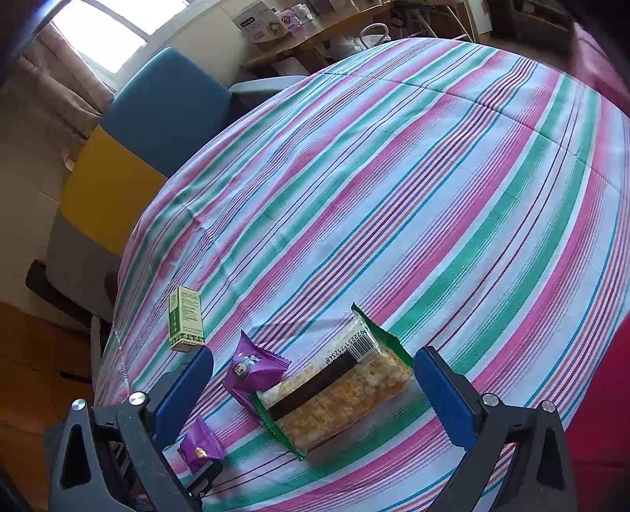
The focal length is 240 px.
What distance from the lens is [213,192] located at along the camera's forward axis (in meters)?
0.33

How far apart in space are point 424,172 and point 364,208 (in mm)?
63

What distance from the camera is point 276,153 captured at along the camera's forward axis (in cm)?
29.2

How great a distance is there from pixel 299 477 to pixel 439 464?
4.12 inches

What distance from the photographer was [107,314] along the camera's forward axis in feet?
2.71

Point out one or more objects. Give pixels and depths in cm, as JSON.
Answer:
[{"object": "cracker packet", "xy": [339, 394], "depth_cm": 12.6}]

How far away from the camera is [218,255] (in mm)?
278

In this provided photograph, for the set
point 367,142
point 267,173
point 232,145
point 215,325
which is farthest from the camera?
point 232,145

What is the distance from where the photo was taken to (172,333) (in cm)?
23.3

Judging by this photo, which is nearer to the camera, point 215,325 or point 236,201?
point 215,325

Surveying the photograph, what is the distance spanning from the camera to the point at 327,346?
136mm

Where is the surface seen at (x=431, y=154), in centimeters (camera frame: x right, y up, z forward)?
(10.5, 10.7, 17.8)

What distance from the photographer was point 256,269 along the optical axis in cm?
23.7

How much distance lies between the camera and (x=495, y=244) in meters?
0.13

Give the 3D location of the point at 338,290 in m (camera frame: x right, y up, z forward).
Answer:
(0.019, -0.011, 0.183)

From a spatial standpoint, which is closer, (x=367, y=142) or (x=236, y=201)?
(x=367, y=142)

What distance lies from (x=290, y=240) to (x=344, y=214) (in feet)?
0.19

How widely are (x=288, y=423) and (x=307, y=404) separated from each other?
0.072ft
